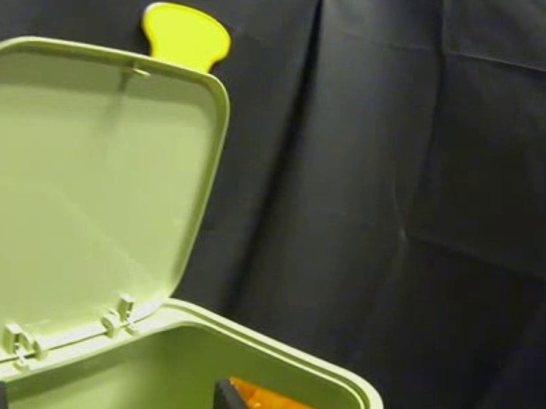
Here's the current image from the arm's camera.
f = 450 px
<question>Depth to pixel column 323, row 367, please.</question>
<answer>27.2 centimetres</answer>
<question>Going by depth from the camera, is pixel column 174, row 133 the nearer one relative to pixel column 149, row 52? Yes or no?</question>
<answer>yes</answer>
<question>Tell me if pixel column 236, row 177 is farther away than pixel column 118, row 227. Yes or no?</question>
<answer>yes</answer>
